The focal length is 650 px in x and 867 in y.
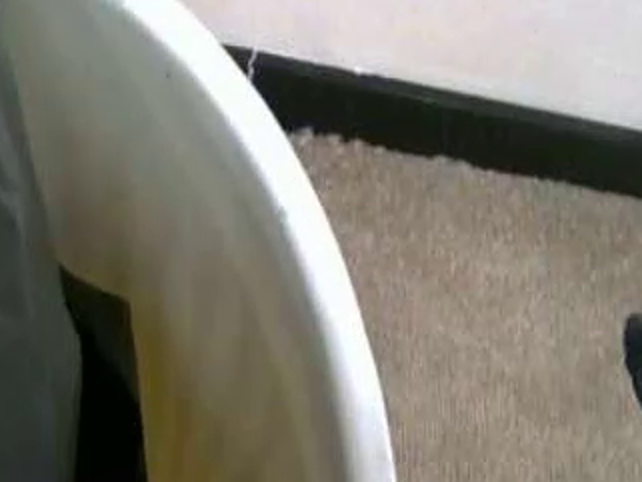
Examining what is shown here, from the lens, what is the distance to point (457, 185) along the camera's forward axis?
53.4cm

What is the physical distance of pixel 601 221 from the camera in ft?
1.82

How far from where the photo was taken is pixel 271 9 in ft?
1.47

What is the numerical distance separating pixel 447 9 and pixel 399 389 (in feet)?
0.64

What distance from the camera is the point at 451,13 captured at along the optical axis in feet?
1.48

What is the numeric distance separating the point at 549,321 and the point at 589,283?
48 mm

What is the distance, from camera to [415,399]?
1.494 feet

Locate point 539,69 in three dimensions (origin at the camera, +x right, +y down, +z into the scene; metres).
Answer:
(0.153, -0.091, 0.487)

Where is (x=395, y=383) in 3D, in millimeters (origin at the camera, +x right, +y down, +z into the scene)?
(50, 75, 456)

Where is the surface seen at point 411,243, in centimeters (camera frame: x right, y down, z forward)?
(6.6, 0.2, 50.3)

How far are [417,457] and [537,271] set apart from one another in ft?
0.53

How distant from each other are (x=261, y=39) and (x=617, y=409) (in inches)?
12.93

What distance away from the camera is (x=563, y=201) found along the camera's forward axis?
1.817 feet

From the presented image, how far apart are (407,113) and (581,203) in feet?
0.53

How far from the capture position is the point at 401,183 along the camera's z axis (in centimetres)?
52.2

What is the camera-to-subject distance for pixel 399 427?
444 mm

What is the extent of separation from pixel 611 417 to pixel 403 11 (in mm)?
266

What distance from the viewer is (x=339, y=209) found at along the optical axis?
0.50 metres
